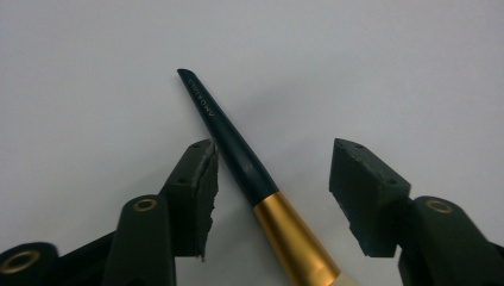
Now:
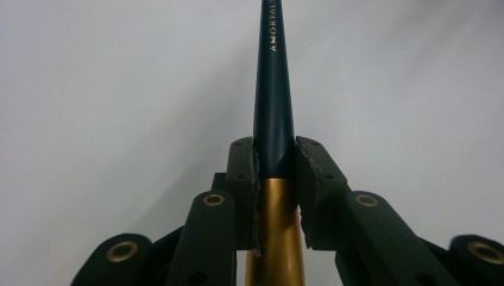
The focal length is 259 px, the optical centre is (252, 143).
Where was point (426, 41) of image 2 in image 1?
out of view
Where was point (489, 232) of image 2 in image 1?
out of view
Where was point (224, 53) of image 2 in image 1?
[338, 26]
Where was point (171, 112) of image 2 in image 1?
[273, 72]
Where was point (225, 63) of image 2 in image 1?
[338, 37]
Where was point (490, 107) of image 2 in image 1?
out of view
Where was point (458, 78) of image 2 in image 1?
out of view
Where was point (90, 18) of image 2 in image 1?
out of view
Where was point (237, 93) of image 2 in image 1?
[346, 68]
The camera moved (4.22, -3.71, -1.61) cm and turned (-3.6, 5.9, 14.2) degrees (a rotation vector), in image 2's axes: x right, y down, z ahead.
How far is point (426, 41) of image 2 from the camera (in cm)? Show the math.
Same point in image 1: out of view, so can't triangulate
Depth ~ 20.7 cm
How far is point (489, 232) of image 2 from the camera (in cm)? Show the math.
Same point in image 1: out of view, so can't triangulate
Depth ~ 16.4 cm
